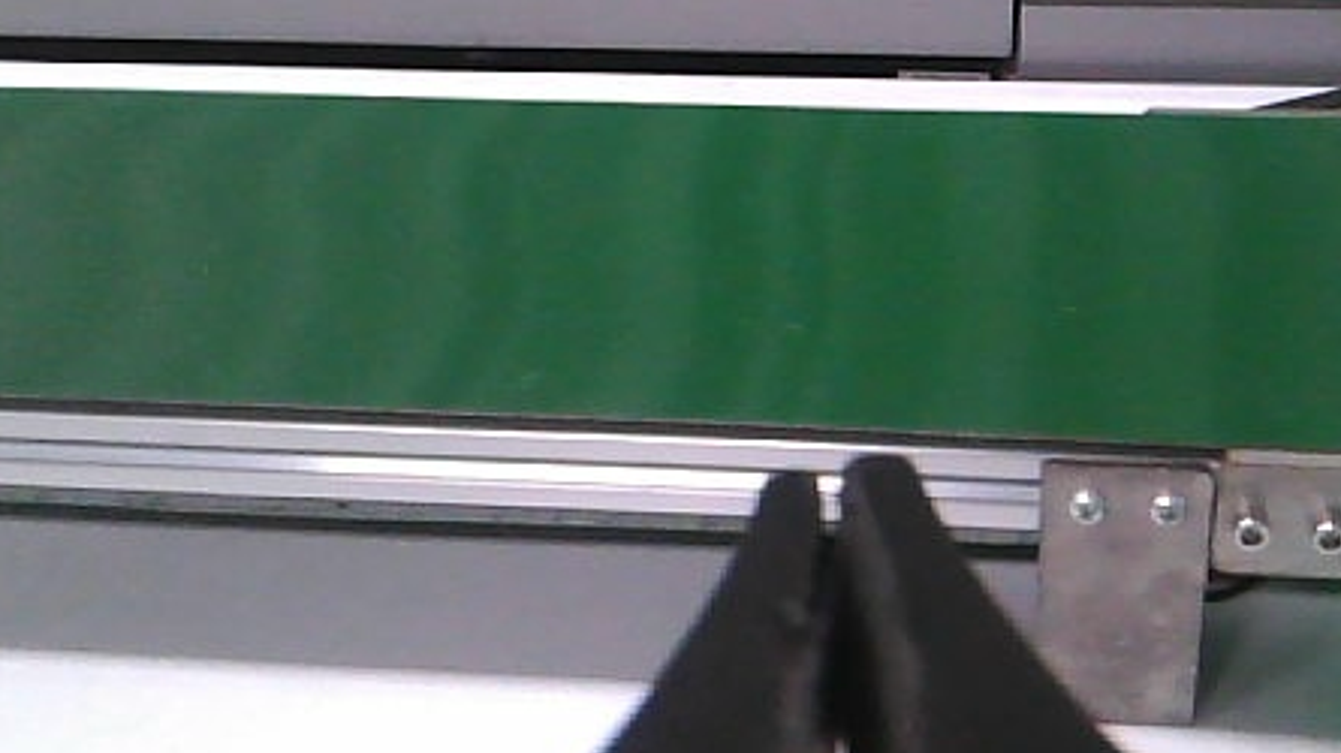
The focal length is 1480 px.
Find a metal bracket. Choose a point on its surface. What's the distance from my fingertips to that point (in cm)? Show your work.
Where the fingertips would meet: pixel (863, 579), depth ≈ 11.7 cm
Metal bracket: pixel (1125, 525), depth ≈ 29.6 cm
Ahead = object depth - fingertip depth = 29.6 - 11.7 = 17.9 cm
Right of the fingertips ≈ 5.7 cm
Down from the fingertips ≈ 3.8 cm
Total distance = sqrt(ahead^2 + right^2 + down^2) = sqrt(17.9^2 + 5.7^2 + 3.8^2) = 19.2 cm
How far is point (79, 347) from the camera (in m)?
0.328
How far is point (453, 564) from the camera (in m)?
0.368
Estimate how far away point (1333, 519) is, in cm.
28.7
